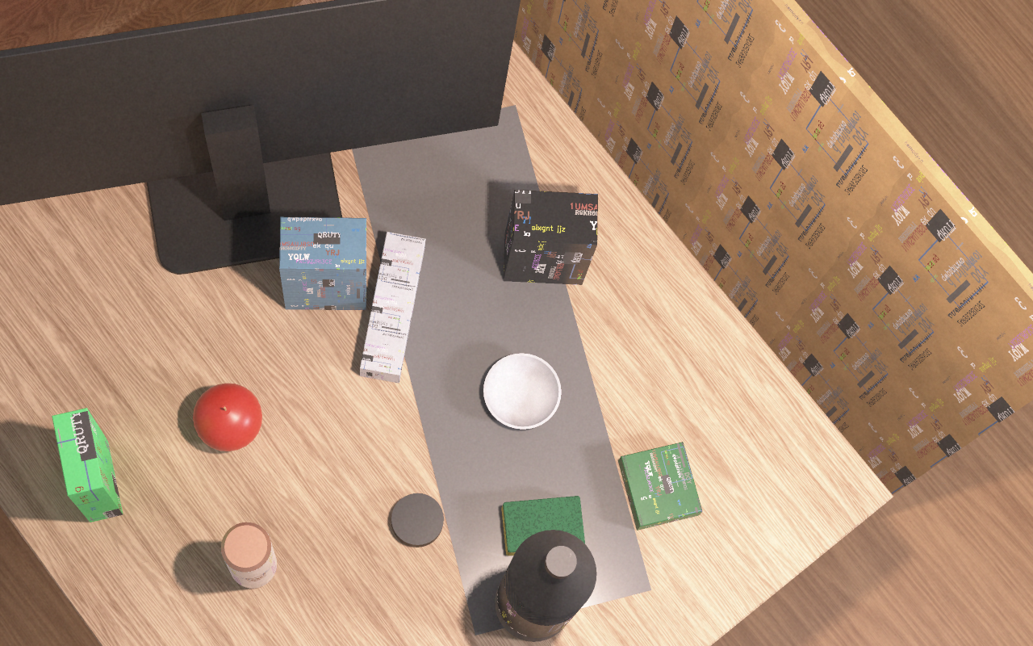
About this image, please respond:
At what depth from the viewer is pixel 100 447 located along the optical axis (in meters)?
1.983

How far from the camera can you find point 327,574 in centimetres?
207.1

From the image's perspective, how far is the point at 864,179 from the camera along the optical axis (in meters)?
2.056

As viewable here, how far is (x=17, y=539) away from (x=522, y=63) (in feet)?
3.710

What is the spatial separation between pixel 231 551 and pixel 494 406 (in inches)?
14.33

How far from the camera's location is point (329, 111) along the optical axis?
6.508ft

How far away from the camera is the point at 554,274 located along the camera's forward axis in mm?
2150

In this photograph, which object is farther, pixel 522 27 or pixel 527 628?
pixel 522 27

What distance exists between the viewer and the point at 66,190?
2046 millimetres

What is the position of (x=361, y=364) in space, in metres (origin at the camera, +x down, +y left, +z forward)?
(0.048, 0.178, 2.101)

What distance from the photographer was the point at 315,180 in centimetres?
218.9

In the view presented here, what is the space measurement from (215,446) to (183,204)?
0.305 m

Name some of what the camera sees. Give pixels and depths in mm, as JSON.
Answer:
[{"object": "sponge", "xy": [540, 518], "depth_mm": 2077}]

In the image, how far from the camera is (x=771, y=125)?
2171 mm

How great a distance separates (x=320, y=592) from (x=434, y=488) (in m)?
0.174

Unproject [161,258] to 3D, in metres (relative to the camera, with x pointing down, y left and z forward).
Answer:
(-0.075, 0.416, 2.147)

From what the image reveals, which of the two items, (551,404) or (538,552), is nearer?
(538,552)

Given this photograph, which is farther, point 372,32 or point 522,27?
point 522,27
